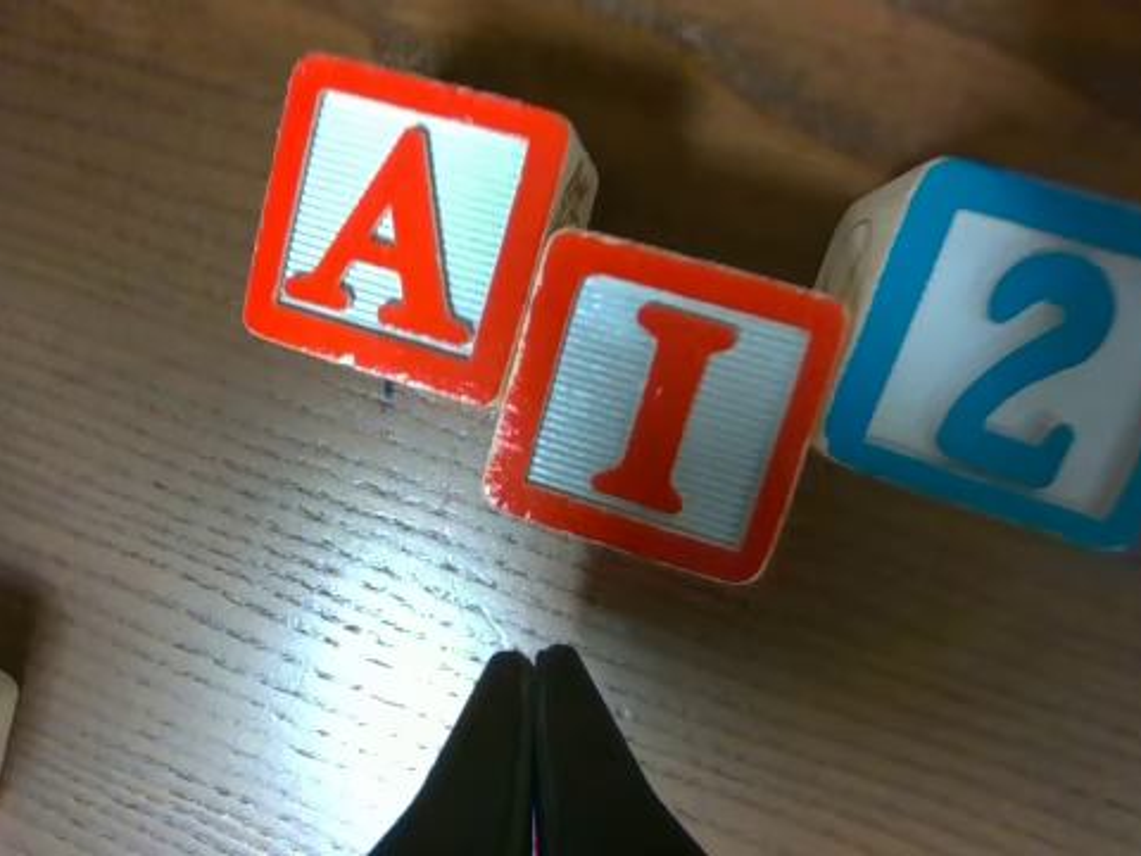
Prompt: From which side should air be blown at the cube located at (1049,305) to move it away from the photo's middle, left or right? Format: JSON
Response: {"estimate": "left"}

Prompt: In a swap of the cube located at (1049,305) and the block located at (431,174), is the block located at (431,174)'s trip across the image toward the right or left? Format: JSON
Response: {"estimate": "right"}

